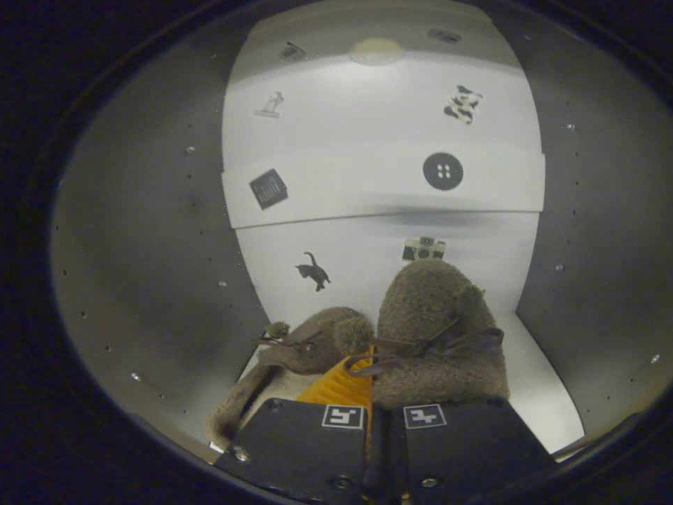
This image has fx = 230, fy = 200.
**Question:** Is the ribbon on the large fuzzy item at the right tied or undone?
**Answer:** It is tied in a bow.

**Question:** When you look at this photo, can you tell me which of the two, pixel (x=274, y=233) or pixel (x=451, y=99), is positioned farther away from the camera that took it?
**Answer:** pixel (x=274, y=233)

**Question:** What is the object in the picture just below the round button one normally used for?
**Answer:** It is a camera, which is normally used for taking photographs.

**Question:** How much extra depth does the dark square @ (x=268, y=189) have over the round button @ (x=444, y=171)? Roughly is fine.
**Answer:** ~45 mm

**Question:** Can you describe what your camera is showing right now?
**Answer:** I'm looking past my dark gripper at brown fuzzy items with ribbon bows and something yellow, in front of a white surface with dark pictures on it, between grey sides.

**Question:** Find which of the white back panel @ (x=360, y=126) and the black cat @ (x=314, y=271) lies farther from the camera.
**Answer:** the black cat

